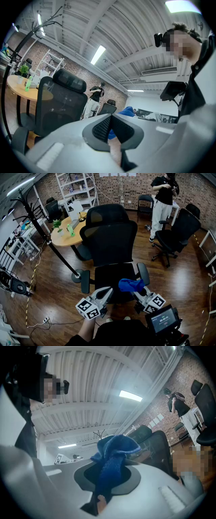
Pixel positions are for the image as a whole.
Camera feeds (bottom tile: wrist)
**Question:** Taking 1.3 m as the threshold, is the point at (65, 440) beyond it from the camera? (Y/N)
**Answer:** Y.

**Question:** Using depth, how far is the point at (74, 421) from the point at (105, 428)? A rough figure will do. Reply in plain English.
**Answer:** Straight-line distance, the point at (74, 421) to the point at (105, 428): 1.9 m.

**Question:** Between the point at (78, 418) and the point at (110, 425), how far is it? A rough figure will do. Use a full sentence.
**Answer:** As the crow flies, the point at (110, 425) to the point at (78, 418) is 2.1 m.

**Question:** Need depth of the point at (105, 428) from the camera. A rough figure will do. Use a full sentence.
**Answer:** In camera coordinates, the point at (105, 428) has a depth of 3.3 m.

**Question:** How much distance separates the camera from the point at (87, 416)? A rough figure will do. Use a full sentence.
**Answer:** The point at (87, 416) appears at a camera distance of 2.2 m.

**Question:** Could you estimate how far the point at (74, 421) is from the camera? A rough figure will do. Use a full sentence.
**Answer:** Seen from the camera, the point at (74, 421) lies at a depth of 2.1 m.

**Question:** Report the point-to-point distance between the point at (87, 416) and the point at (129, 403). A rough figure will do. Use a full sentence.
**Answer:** The real-world distance between the point at (87, 416) and the point at (129, 403) is approximately 2.2 m.

